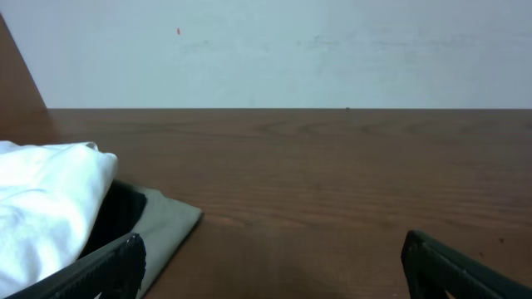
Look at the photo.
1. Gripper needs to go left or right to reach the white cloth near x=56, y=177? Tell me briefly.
Left, judging by the image.
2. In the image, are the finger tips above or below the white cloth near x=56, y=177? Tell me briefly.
The finger tips appear below the white cloth near x=56, y=177 in the image.
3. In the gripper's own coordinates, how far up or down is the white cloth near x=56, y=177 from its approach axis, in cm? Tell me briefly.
You'd move 4.9 cm down.
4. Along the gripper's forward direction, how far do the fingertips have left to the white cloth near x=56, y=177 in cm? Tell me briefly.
12.2 cm or so.
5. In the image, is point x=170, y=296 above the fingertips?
No.
